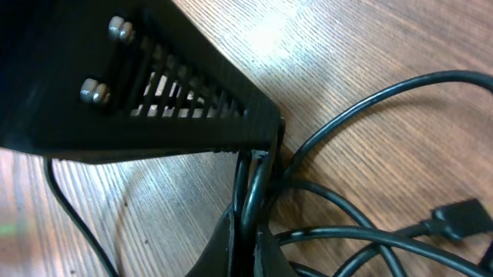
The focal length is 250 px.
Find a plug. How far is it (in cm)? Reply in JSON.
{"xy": [464, 218], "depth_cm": 11.6}
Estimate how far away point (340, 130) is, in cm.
15.5
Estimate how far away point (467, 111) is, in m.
0.13
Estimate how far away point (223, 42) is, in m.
0.21
